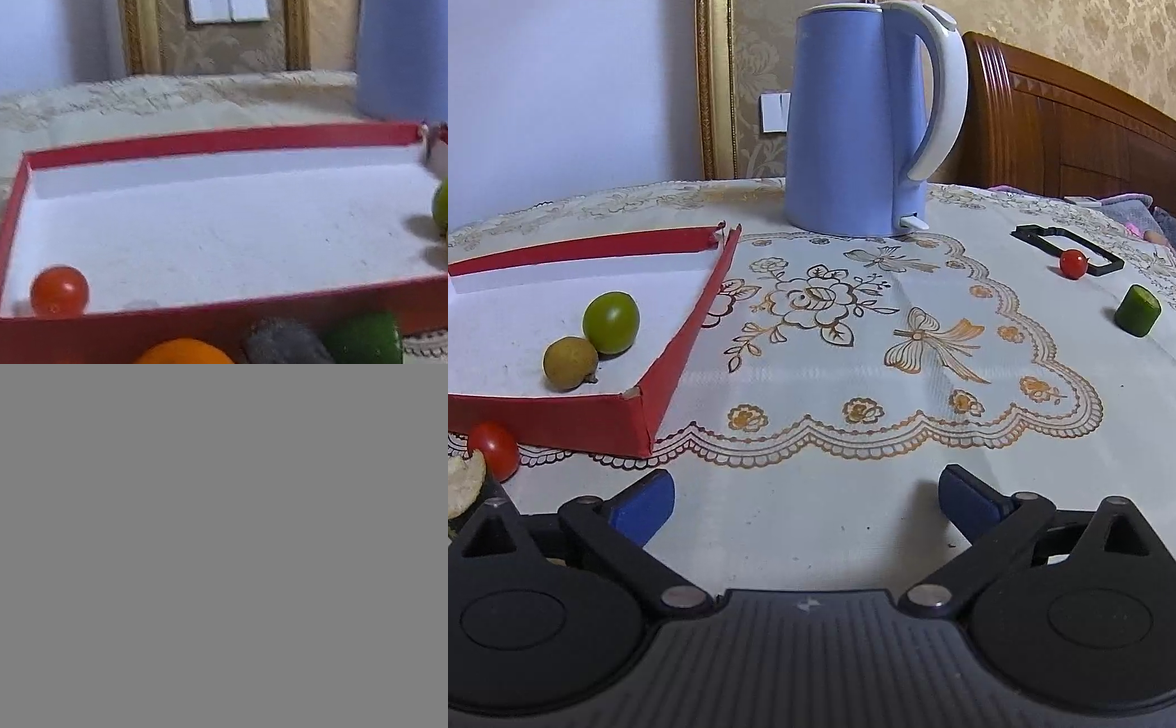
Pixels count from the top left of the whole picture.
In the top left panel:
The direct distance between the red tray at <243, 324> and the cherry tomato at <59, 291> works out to 0.078 m.
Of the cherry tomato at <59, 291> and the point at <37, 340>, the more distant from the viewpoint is the cherry tomato at <59, 291>.
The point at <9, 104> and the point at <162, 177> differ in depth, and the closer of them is the point at <162, 177>.
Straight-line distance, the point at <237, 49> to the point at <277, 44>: 0.100 m.
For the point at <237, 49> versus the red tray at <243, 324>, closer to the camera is the red tray at <243, 324>.
